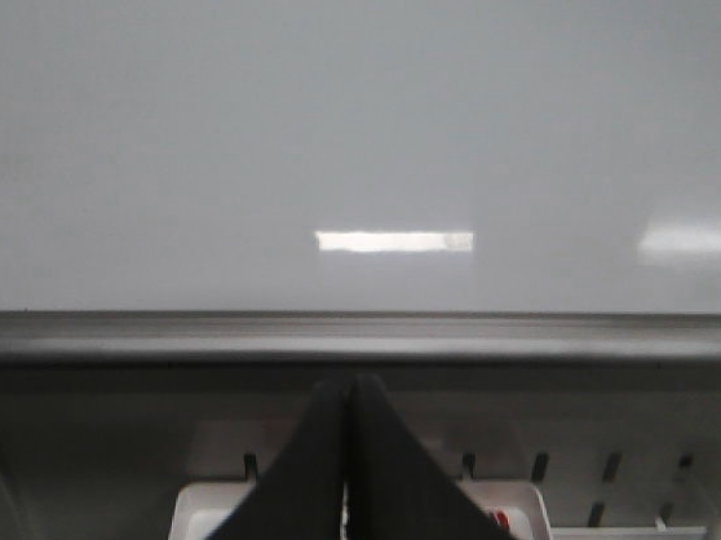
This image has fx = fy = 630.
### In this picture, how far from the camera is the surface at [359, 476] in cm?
8.8

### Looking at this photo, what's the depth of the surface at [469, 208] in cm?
26.3

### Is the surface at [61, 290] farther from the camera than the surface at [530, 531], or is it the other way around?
surface at [530, 531]

